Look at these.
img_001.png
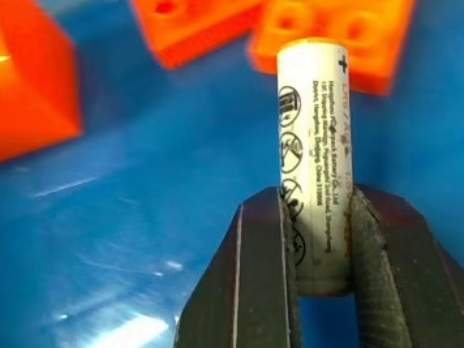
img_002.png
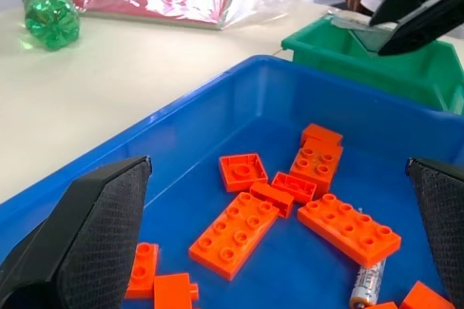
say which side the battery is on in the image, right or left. right
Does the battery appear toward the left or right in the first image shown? right
